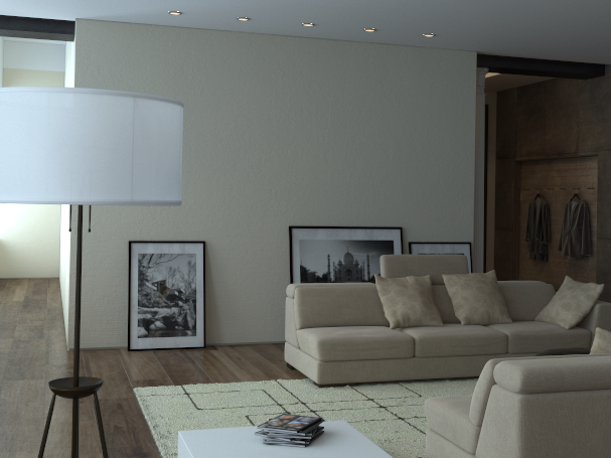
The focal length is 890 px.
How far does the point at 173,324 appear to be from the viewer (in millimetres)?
8338

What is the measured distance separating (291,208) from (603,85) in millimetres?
4052

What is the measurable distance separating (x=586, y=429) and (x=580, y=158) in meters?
7.40

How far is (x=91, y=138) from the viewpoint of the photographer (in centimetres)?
287

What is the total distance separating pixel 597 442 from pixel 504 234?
8.66 meters

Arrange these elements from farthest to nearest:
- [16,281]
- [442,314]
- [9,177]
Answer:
[16,281] → [442,314] → [9,177]

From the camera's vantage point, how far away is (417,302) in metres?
7.17

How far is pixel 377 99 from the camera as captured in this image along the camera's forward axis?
8.95 m

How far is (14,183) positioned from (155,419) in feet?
10.1

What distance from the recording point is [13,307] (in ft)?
37.2

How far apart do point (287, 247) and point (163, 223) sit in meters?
1.21

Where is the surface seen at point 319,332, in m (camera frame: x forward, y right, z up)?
(6.81, 0.11, -0.78)

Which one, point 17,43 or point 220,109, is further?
point 17,43

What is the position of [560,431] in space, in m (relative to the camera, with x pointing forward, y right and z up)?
(3.76, 1.08, -0.86)

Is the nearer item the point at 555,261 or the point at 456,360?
the point at 456,360

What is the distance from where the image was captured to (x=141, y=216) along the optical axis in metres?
8.37

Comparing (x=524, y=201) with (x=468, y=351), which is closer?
(x=468, y=351)

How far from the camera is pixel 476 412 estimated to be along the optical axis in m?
4.08

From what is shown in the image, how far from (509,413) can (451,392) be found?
8.96 ft

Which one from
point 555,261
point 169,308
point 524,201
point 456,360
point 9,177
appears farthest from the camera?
point 524,201

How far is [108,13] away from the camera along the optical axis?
25.9 ft

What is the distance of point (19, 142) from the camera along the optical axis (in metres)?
2.87

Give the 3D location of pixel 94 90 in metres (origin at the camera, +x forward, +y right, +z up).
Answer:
(2.86, -0.67, 0.44)
